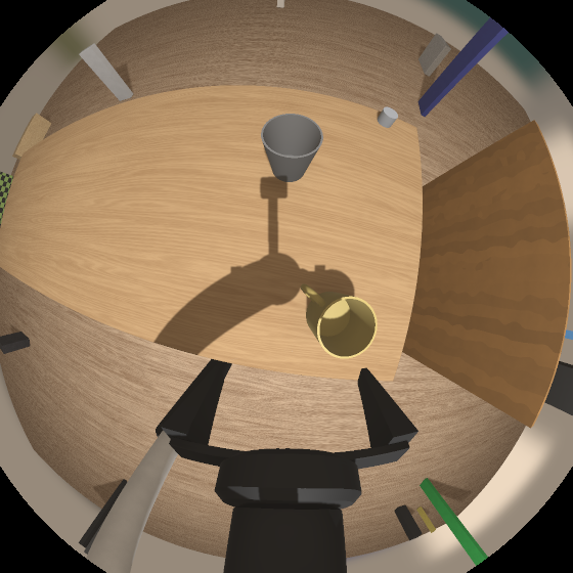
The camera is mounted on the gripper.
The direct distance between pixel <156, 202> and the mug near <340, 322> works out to 430 millimetres.
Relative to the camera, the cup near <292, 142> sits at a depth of 313 millimetres.
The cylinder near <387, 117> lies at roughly 323 millimetres from the camera.
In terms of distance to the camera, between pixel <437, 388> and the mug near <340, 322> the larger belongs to pixel <437, 388>.
